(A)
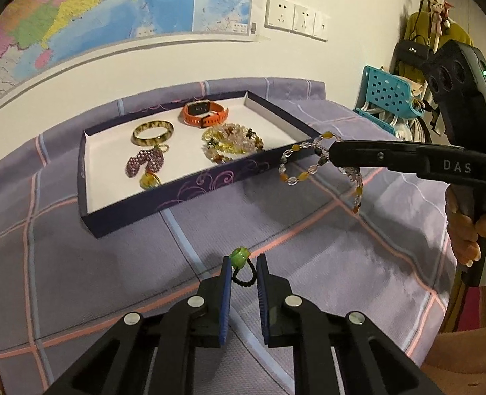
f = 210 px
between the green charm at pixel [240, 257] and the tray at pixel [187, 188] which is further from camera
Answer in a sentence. Measured from the camera, the farther of the green charm at pixel [240, 257] and the tray at pixel [187, 188] is the tray.
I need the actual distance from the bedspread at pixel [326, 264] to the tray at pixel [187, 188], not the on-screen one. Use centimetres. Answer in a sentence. Taking depth into account, the bedspread at pixel [326, 264] and the tray at pixel [187, 188] are 14.2 centimeters apart.
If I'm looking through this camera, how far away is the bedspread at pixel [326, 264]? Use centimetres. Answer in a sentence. From where the picture was taken, the bedspread at pixel [326, 264] is about 16.0 centimeters away.
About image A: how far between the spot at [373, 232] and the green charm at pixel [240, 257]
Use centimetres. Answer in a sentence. Going straight from the spot at [373, 232] to the green charm at pixel [240, 257] covers 15.6 centimeters.
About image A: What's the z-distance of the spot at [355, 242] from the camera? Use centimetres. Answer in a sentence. The distance from the camera to the spot at [355, 242] is 17.9 centimeters.
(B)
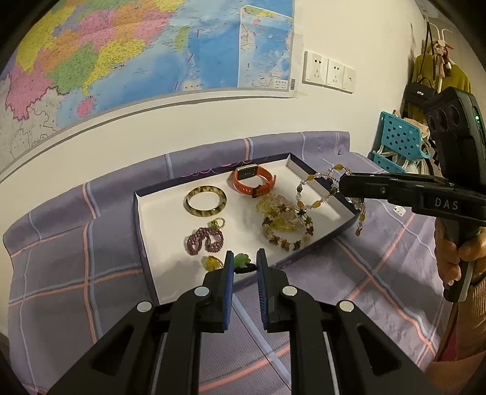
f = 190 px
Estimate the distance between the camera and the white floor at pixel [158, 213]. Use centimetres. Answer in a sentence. From the viewpoint of this photo, the white floor at pixel [158, 213] is 25.8 centimeters away.
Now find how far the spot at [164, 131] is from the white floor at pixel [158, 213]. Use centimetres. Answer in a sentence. distance from the white floor at pixel [158, 213] to the spot at [164, 131] is roughly 15.1 centimeters
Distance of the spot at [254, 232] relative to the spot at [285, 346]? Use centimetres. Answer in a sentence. Measured in 3D, the distance from the spot at [285, 346] to the spot at [254, 232] is 15.1 centimeters.
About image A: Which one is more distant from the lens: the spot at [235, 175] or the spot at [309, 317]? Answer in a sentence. Between the spot at [235, 175] and the spot at [309, 317], the one lying at greater depth is the spot at [235, 175].
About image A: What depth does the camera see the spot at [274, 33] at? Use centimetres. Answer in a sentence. The spot at [274, 33] has a depth from the camera of 39.0 centimeters.
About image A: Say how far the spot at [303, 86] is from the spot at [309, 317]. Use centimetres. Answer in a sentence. The Euclidean distance from the spot at [303, 86] to the spot at [309, 317] measures 61.1 centimeters.
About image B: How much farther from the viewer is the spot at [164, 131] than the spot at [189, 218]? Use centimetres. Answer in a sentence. The range offset of the spot at [164, 131] beyond the spot at [189, 218] is 3.9 centimeters.
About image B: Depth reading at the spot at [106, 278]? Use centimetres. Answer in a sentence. Measured from the camera, the spot at [106, 278] is 17.6 centimeters away.
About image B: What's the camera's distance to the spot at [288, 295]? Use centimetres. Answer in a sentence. The estimated depth of the spot at [288, 295] from the camera is 7.4 centimeters.
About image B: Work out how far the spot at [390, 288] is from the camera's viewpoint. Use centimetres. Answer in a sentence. Seen from the camera, the spot at [390, 288] lies at a depth of 18.2 centimeters.
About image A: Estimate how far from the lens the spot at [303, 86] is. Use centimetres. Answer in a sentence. The spot at [303, 86] has a depth from the camera of 52.5 centimeters.
